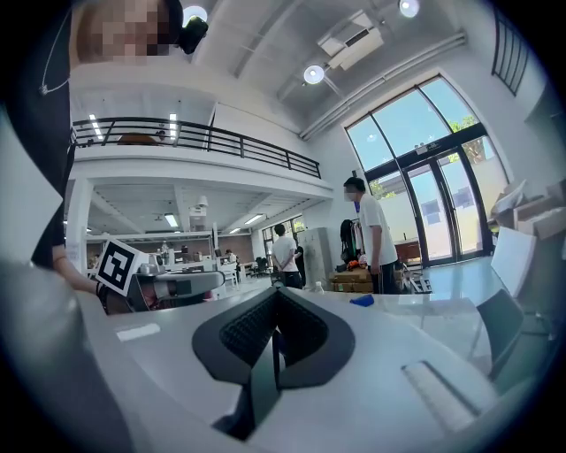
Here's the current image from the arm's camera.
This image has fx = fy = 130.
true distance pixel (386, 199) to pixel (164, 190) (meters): 5.0
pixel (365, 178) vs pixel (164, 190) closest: pixel (164, 190)
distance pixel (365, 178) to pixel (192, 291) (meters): 4.0
